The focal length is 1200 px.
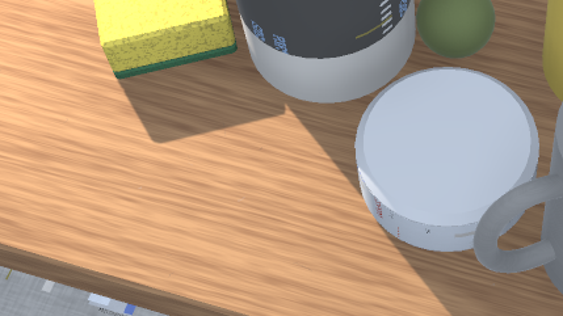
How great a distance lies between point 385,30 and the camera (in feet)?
1.864

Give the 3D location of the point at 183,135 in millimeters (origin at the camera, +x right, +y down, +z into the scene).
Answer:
(-49, -11, 606)

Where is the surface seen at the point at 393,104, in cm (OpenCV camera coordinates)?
(5.2, -2.5, 55.8)

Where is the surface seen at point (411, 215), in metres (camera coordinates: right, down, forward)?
(0.058, 0.026, 0.531)

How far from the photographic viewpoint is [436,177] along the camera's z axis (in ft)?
1.759

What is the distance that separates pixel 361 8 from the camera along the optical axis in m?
0.542

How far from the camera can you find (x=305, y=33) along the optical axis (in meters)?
0.553

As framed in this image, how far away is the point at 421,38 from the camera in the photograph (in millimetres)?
597

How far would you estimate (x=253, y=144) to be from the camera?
59.8 centimetres

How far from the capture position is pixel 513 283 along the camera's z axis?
54.4 centimetres

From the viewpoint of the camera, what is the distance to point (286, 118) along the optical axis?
60.3cm

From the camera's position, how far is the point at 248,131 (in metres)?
0.602
